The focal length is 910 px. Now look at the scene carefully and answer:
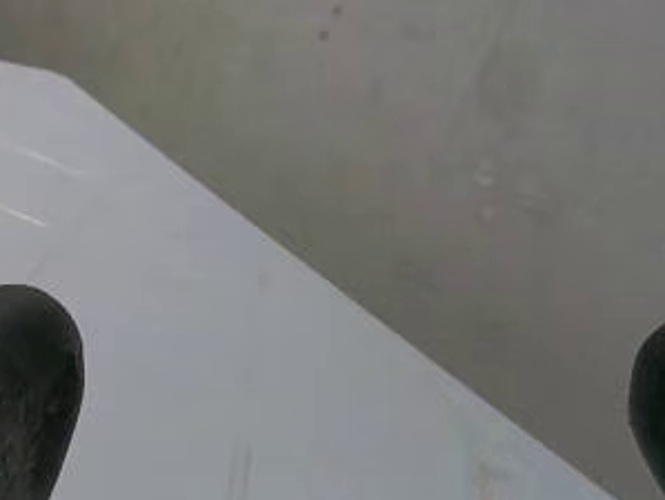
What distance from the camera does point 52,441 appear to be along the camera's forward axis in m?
0.091

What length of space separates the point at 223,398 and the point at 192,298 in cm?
9.6

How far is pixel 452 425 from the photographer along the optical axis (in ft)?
1.310

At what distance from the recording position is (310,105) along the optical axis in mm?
811

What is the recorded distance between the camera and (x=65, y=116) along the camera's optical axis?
2.319 feet

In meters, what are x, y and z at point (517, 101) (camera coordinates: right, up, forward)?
(0.132, 0.107, 0.657)

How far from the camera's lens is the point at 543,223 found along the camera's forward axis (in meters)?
0.630

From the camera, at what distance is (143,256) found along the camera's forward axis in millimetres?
472

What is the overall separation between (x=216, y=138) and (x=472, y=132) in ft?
0.967

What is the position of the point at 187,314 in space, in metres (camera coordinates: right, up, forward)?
(-0.068, -0.030, 0.422)

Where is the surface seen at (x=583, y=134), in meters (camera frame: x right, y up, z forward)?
(0.167, 0.077, 0.611)

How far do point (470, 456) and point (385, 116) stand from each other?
43.1 centimetres

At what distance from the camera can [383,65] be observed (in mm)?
762

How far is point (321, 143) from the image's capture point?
803mm

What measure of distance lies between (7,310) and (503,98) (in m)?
0.608

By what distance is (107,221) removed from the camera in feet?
1.663
